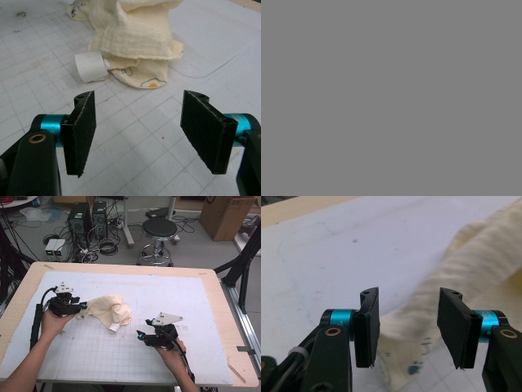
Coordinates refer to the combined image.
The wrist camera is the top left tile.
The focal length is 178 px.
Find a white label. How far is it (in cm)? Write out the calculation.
Position in the image: (89, 65)
Opposite edges: (86, 52), (95, 81)
Size in pixels = sqrt((95 - 86)**2 + (81 - 52)**2) = 30 px
Physical size ~ 3.3 cm
Depth = focal length * physical size / size in pixels = 178 * 3.3 / 30 = 19.6 cm
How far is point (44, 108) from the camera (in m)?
0.18
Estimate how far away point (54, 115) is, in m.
0.08
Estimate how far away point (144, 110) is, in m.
0.18
